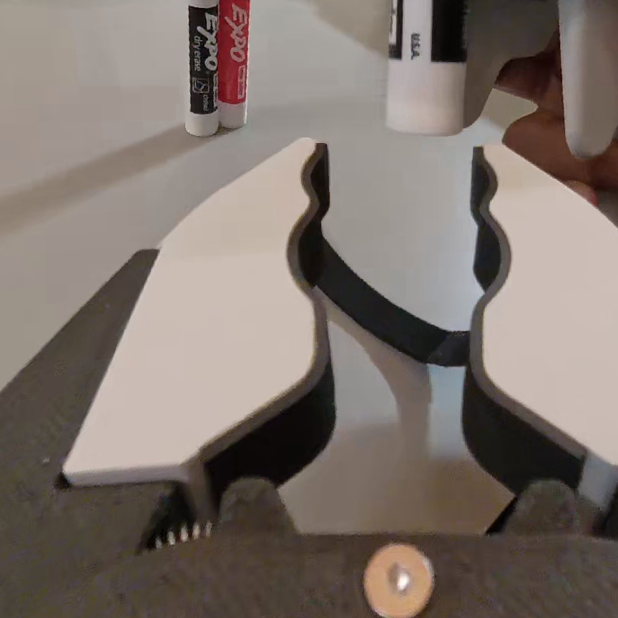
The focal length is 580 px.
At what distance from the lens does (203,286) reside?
92 mm

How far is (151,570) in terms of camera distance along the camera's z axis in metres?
0.06

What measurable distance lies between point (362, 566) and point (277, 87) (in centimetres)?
36.7

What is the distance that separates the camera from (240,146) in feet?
1.10

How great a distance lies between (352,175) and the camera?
331mm

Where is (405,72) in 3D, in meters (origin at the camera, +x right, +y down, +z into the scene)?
(0.021, -0.052, 0.117)

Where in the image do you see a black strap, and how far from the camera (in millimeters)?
[383, 312], 268 millimeters

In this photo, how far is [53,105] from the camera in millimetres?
341

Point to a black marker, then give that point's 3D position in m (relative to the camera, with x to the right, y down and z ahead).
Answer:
(201, 23), at (-0.054, -0.146, 0.282)

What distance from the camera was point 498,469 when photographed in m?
0.08

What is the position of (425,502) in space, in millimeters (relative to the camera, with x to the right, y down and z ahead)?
(45, 67, 224)

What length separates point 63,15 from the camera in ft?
1.32

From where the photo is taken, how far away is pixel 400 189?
1.073 ft
